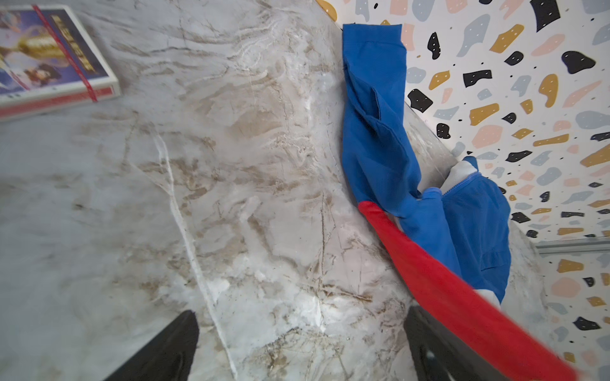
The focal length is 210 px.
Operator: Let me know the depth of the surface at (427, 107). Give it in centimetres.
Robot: 47.3 cm, roughly.
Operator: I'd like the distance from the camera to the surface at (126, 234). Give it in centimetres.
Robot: The camera is 15.9 cm from the surface at (126, 234).
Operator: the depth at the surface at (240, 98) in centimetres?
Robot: That's 23.7 cm.
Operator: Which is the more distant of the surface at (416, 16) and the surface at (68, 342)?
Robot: The surface at (416, 16) is the farther one.
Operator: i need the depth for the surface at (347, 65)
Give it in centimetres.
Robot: Looks like 32.2 cm.
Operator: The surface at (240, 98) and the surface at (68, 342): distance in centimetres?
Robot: Roughly 22.9 cm.
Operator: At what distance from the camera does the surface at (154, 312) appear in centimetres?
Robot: It's about 15.7 cm away.
